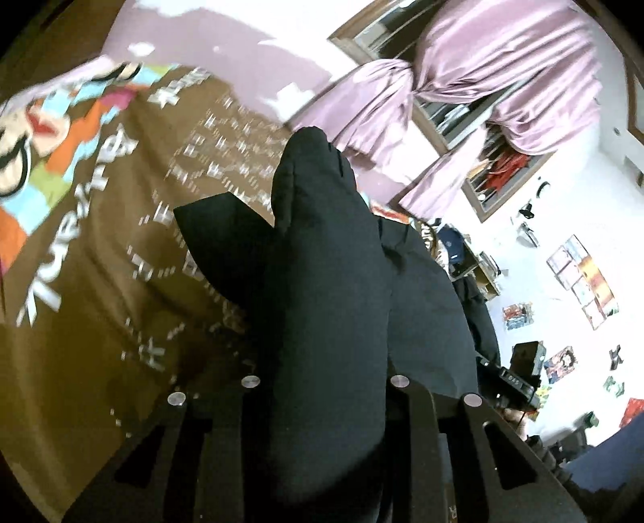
For the spot at pixel <330, 305> and the spot at pixel <261, 119>, which is farther from the camera?
The spot at pixel <261, 119> is further.
Distance of the spot at pixel <502, 150> relative to the spot at pixel <408, 187>?
About 87.2cm, straight-line.
Can you see whether the spot at pixel <160, 316> or the spot at pixel <408, 187> is farther from the camera?
That's the spot at pixel <408, 187>.
The spot at pixel <502, 150>: less than 50cm from camera? Yes or no?
no
Figure out whether the spot at pixel <279, 354> or the spot at pixel <413, 154> is nearer the camera.
The spot at pixel <279, 354>.
